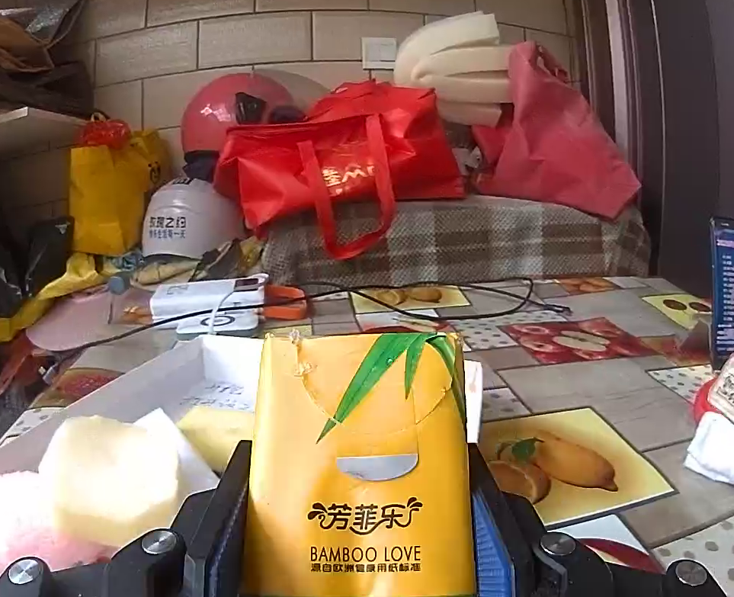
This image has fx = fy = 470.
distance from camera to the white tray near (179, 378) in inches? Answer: 14.5
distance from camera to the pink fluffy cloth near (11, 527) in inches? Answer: 5.7
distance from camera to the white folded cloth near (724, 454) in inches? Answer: 8.7
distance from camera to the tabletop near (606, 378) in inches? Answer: 15.6
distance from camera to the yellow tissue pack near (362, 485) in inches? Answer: 3.5
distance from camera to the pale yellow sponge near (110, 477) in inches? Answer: 6.7
